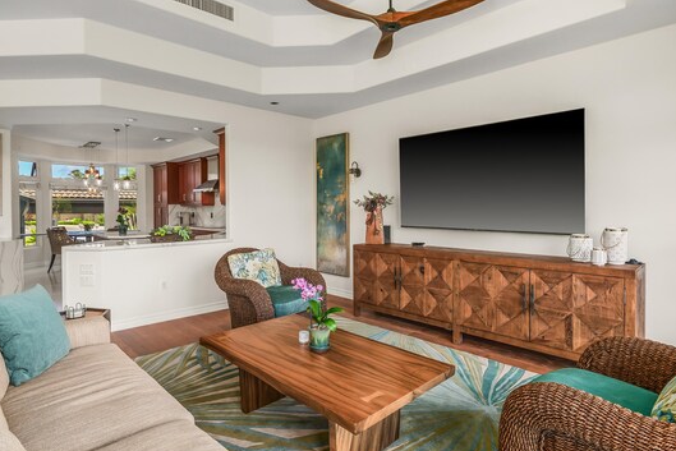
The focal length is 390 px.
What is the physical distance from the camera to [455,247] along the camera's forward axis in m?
4.28

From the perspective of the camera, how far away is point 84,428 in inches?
57.0

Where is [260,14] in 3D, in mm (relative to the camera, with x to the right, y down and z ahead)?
(-728, -1958, 3654)

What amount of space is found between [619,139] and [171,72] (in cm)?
402

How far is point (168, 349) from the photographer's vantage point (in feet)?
11.4

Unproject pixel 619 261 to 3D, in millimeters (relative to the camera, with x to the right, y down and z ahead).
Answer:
(2114, 271, 3016)

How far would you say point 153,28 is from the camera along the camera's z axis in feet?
11.2

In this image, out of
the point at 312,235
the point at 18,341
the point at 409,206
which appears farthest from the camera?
the point at 312,235

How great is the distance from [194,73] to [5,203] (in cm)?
342

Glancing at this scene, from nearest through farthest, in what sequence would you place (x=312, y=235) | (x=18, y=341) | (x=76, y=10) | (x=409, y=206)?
(x=18, y=341)
(x=76, y=10)
(x=409, y=206)
(x=312, y=235)

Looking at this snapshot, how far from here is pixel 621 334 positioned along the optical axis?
2.86 metres

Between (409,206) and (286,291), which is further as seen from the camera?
(409,206)

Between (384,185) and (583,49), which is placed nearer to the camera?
(583,49)

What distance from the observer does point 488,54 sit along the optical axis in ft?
11.5

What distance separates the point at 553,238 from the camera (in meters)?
3.59

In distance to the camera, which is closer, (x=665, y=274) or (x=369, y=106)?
(x=665, y=274)

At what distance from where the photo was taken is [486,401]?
2.59 metres

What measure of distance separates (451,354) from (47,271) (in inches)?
301

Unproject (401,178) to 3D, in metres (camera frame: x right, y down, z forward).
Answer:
(0.73, -0.54, 4.57)

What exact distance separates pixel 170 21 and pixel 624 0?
3384 mm

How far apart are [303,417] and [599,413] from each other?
5.22 ft

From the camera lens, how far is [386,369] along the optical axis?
6.70 ft

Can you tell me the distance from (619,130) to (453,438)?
2789 mm
